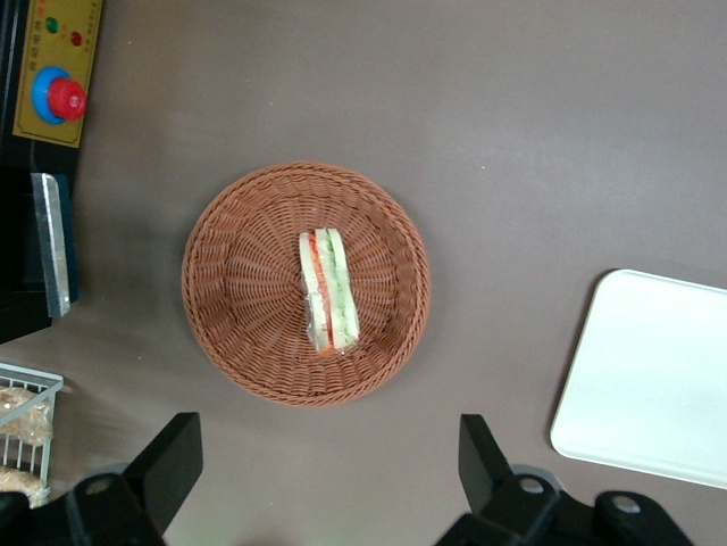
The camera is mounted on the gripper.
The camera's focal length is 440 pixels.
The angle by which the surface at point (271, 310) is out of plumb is 89 deg.
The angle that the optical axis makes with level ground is 80 deg.
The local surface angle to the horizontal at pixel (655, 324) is 1 deg.
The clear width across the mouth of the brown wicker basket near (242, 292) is 10.8 in.
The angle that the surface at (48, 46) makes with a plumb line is 1 deg.
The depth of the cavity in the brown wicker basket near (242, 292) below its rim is 1.8 in.
